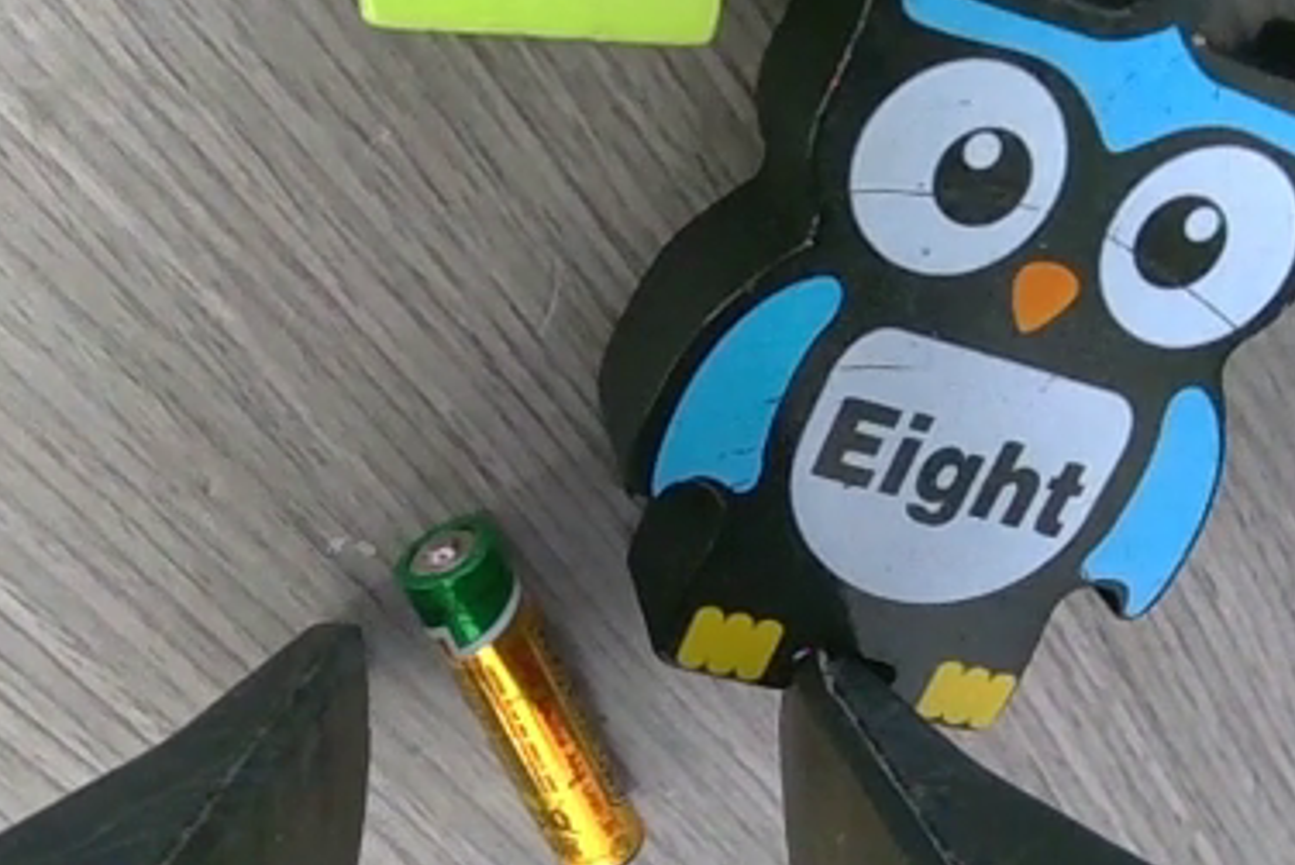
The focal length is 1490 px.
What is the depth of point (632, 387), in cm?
13.1
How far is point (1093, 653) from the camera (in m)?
0.17
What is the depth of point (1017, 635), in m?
0.14
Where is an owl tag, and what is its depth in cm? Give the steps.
Pixel: (931, 332)
Endpoints: (714, 209), (1220, 453)
Span in the image = sqrt((1220 - 714)**2 + (453 - 209)**2) = 562 px
Physical span ~ 4.9 cm
Depth = focal length * physical span / span in the image = 1490 * 4.9 / 562 = 13.0 cm
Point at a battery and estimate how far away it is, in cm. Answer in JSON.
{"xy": [456, 566], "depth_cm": 14.2}
